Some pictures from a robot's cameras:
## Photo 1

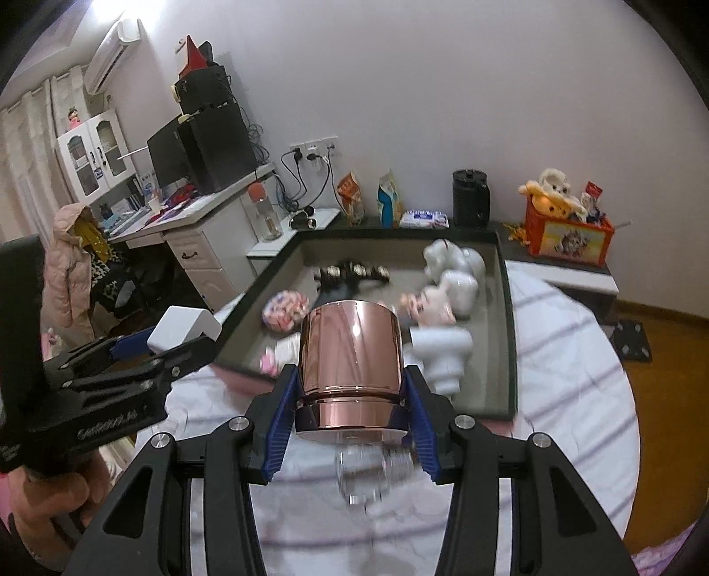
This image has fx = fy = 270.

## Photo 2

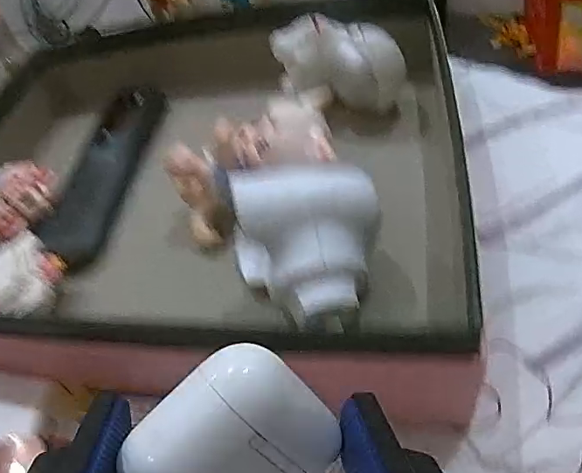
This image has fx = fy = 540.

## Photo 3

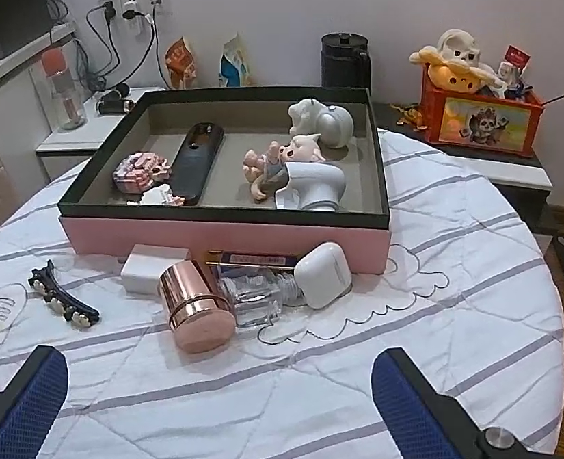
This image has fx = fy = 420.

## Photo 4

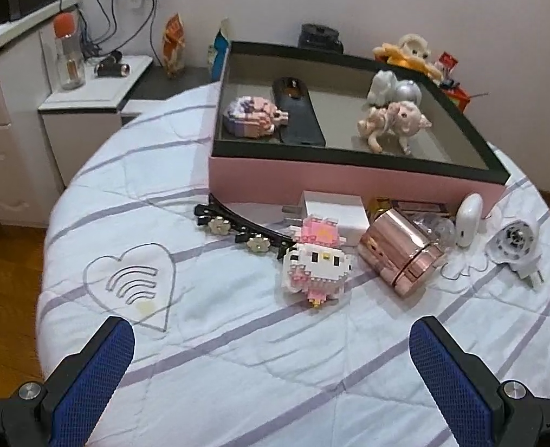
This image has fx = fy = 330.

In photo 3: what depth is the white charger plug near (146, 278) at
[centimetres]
31.6
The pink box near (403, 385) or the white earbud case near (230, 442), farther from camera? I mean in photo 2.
pink box
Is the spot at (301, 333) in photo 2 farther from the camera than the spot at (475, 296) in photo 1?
No.
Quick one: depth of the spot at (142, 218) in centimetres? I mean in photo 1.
136.6
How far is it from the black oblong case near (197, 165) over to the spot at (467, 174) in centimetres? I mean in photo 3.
29.4
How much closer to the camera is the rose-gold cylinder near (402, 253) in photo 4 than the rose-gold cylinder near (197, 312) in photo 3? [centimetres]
5.0
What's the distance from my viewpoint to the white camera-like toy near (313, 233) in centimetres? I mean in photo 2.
18.8
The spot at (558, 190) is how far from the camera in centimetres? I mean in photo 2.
23.6
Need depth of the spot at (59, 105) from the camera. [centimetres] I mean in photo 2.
37.0
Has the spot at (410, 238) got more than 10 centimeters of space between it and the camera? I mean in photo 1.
Yes.
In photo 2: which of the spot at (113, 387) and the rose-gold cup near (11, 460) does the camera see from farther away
spot at (113, 387)
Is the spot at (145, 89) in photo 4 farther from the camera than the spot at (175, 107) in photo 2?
Yes.
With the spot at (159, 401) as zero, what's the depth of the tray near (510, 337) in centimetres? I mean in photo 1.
9.6
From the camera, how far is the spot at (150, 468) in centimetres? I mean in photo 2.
9.0
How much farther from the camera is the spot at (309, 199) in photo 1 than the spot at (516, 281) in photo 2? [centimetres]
104.2
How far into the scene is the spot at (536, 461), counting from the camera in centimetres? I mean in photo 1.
5.3
